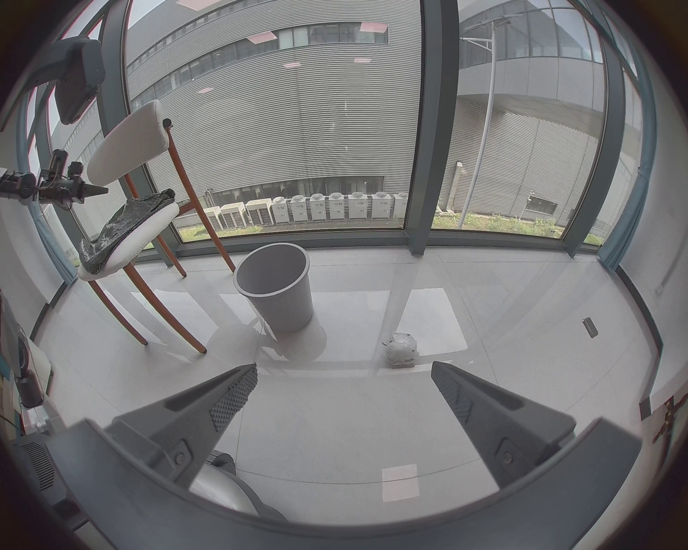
Quick one: the spot at pixel [297, 155] or the spot at pixel [248, 241], which is farther out from the camera? Reply in plain English.
The spot at pixel [248, 241] is the more distant one.
Which is closer to the camera if you compare the spot at pixel [268, 405] and the spot at pixel [206, 330]? Reply in plain English.
The spot at pixel [268, 405], I think.
How far away from the viewer does the spot at pixel [276, 192] sit? Reply in plain English.
About 631 millimeters from the camera.
Report the point-to-point distance between the spot at pixel [250, 417] and the spot at pixel [276, 192]. Reply in plain English.
683 millimeters
The spot at pixel [248, 324] and the spot at pixel [250, 417]: which of them is farther from the lens? Reply in plain English.
Probably the spot at pixel [248, 324].
how far between the spot at pixel [297, 155] and the spot at pixel [248, 241]
Reply in plain English.
~374 millimeters
How far apart are the spot at pixel [248, 324] and the spot at pixel [206, 330] in real space, point to point? Reply in plain English.
It comes to 126 millimeters.
